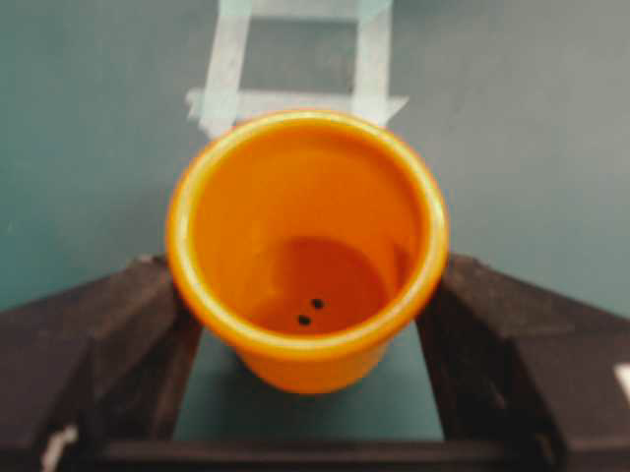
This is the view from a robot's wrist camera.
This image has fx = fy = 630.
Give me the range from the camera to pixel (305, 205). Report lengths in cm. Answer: 15.5 cm
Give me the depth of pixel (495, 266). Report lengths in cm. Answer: 17.7 cm
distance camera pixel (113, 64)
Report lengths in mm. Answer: 214 mm
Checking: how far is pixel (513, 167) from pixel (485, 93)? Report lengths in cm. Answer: 2.9 cm
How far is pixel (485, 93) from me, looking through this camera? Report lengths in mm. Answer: 206 mm
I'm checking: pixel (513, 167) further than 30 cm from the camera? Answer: No
